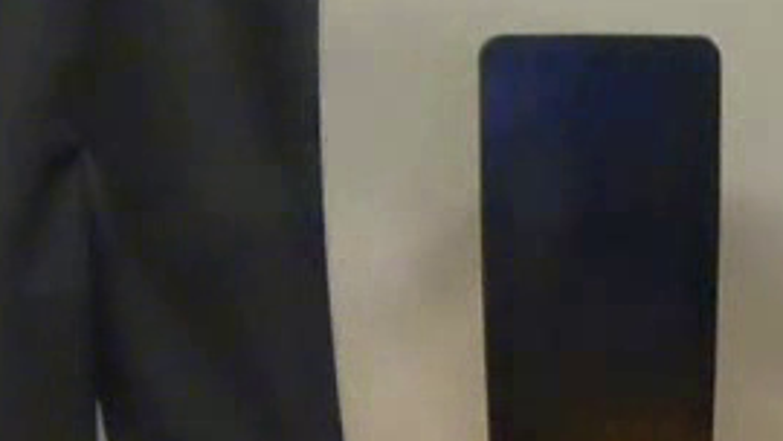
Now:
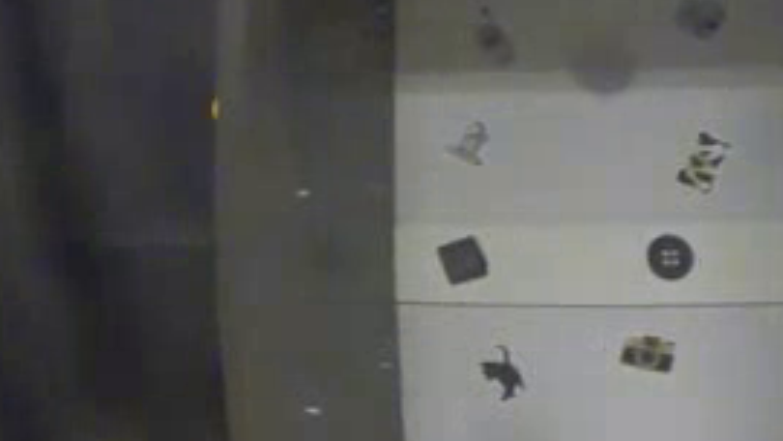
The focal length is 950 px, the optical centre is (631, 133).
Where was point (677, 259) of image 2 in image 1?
out of view
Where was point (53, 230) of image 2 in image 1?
[266, 113]
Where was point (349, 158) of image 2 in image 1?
hidden
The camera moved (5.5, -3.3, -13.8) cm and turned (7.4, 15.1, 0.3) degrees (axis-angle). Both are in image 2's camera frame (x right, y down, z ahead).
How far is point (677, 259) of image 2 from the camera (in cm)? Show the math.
Same point in image 1: out of view, so can't triangulate
Depth: about 75.4 cm
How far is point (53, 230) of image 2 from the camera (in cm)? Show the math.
Same point in image 1: (266, 113)
Lens distortion: too large to triangulate
Depth: about 86.2 cm
